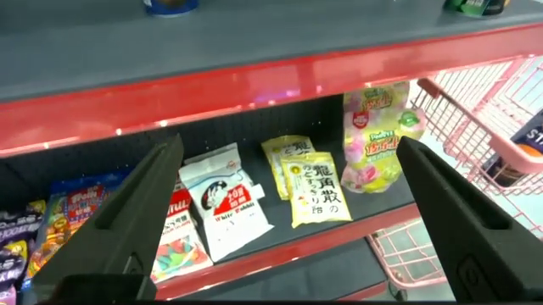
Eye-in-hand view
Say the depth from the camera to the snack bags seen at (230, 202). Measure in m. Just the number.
0.583
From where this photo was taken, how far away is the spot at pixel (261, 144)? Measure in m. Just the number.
0.737
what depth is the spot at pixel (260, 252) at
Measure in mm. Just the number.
560
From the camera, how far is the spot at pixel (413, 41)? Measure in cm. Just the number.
29.0
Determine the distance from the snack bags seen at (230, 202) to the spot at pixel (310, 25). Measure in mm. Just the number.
389
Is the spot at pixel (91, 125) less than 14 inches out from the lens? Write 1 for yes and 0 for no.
1
